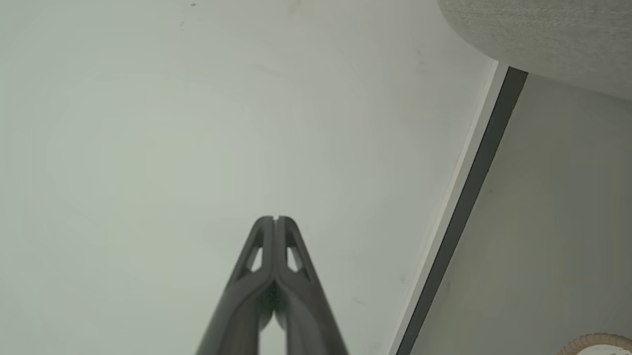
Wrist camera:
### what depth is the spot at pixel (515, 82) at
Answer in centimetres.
67.0 cm

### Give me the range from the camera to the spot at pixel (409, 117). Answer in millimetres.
675 mm

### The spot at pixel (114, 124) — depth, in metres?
0.584 m

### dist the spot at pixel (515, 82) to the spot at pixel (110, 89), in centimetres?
71.9 cm

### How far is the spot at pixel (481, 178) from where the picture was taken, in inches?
29.7 in

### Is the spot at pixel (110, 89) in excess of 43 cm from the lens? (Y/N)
Y

